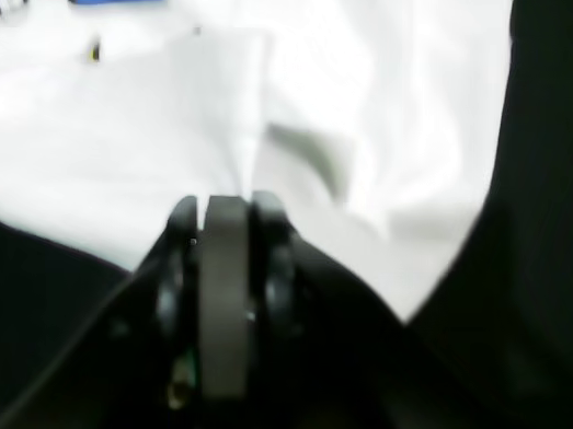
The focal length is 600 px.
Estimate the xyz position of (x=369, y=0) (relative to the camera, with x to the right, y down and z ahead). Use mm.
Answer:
(32, -83, 243)

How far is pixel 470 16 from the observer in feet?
0.800

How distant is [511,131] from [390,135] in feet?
0.163

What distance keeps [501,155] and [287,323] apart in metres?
0.180

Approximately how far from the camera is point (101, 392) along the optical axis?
2.69 inches

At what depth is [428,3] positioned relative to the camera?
0.797ft

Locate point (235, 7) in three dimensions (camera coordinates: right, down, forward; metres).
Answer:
(-0.021, -0.082, 0.244)

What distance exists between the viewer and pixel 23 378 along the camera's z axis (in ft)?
0.805

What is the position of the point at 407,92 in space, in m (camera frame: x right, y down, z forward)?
(0.045, -0.046, 0.237)

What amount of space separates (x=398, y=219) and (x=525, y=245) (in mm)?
54

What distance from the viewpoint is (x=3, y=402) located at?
9.63 inches

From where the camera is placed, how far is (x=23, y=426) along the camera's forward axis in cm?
6.2

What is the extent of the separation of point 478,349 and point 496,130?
0.277ft

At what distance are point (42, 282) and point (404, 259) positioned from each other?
15.1 centimetres

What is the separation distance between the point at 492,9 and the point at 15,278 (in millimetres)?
224

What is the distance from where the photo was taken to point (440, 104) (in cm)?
23.7

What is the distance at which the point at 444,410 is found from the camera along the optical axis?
0.066 meters

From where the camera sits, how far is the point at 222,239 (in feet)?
0.317
